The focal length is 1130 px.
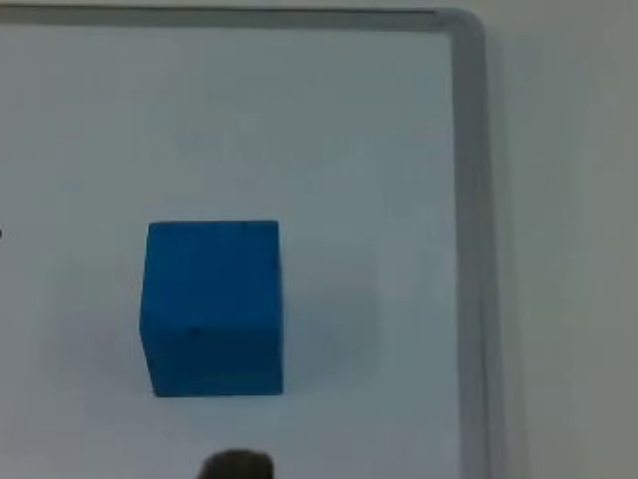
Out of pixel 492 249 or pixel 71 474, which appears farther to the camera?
pixel 492 249

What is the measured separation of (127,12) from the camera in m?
0.576

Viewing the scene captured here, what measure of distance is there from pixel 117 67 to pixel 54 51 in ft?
0.118

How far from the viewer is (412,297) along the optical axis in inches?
17.98

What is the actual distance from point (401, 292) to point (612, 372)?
88 mm

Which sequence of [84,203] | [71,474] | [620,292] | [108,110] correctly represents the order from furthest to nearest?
[108,110] > [84,203] > [620,292] > [71,474]

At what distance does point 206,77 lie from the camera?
543mm

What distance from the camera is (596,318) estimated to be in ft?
1.466

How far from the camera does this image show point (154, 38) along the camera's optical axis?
0.563 metres

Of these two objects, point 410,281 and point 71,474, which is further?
point 410,281

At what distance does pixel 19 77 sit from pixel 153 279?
0.195 m

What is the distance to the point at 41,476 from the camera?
1.369ft

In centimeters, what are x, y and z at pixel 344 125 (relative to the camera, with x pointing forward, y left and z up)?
(51.8, -1.2, 5.3)

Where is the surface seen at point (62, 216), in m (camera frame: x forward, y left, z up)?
(0.494, 0.112, 0.010)

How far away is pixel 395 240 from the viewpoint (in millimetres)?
475

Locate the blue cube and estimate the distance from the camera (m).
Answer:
(214, 307), 0.394 m

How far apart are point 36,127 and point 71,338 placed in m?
0.123

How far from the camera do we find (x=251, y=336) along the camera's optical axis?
39.6 centimetres
